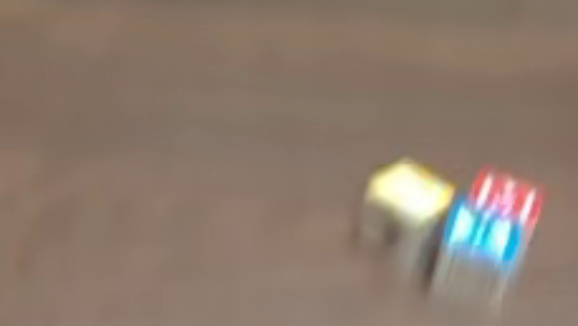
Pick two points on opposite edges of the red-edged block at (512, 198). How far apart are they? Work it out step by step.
Actual size ≈ 3.1 cm
Edges: (472, 183), (538, 208)
Size in pixels = sqrt((538 - 472)^2 + (208 - 183)^2) = 71 px
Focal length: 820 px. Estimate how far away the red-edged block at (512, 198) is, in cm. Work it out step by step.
Distance from the camera = focal length * actual size / size in pixels = 820 * 3.1 / 71 = 35.8 cm
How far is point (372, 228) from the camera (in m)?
0.39
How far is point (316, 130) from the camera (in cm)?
47.5
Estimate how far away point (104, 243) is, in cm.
37.2
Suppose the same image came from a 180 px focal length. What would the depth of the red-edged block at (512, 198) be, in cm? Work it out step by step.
Distance from the camera = focal length * actual size / size in pixels = 180 * 3.1 / 71 = 7.9 cm
